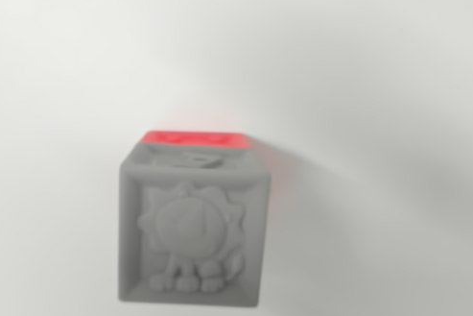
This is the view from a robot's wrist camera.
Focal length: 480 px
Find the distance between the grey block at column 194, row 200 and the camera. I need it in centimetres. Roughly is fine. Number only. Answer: 18
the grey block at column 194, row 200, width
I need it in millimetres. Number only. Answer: 53
